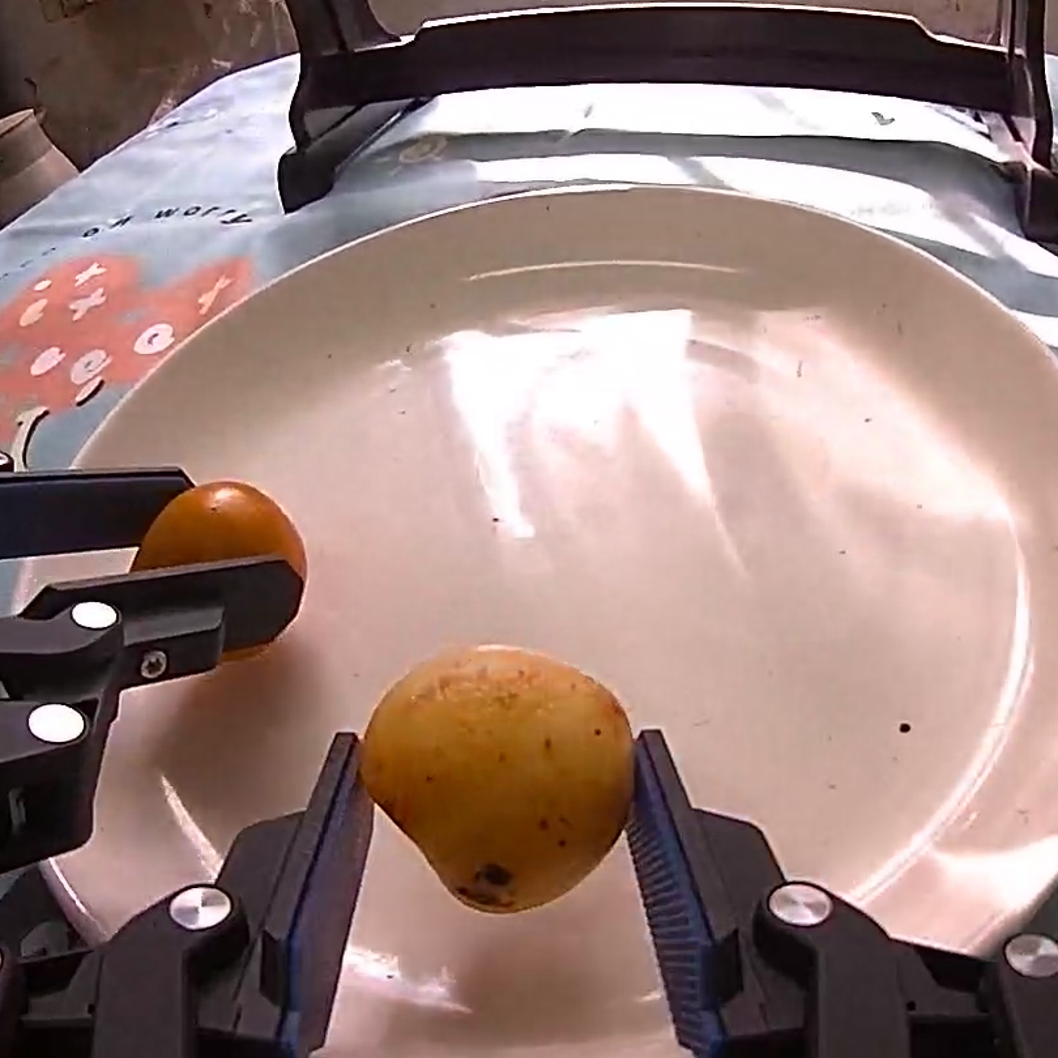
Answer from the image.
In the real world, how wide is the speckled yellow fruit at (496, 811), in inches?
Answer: 1.3 in
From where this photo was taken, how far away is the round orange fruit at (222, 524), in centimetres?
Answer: 15.9 cm
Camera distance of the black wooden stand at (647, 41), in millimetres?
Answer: 315 mm
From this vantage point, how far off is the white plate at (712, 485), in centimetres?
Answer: 18.8 cm
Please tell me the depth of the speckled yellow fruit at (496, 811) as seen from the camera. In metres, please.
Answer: 0.097 m
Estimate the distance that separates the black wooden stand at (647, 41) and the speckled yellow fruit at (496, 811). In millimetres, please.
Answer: 353 mm
